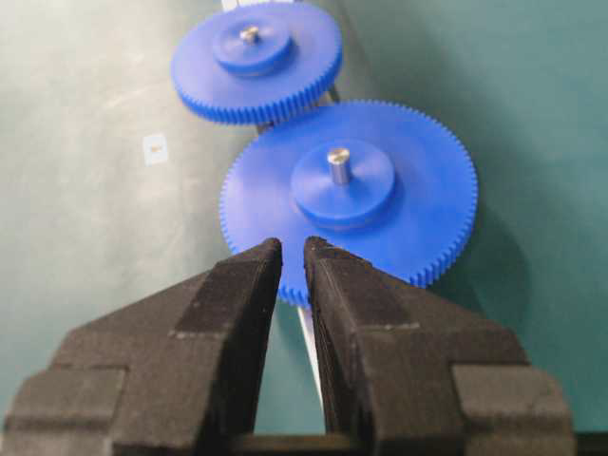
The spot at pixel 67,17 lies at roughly 0.606 m from the camera.
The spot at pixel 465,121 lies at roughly 0.438 m from the camera.
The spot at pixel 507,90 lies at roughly 0.448 m from the camera.
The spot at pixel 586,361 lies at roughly 0.326 m from the camera.
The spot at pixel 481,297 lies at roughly 0.357 m from the camera.
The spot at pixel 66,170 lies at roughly 0.480 m from the camera.
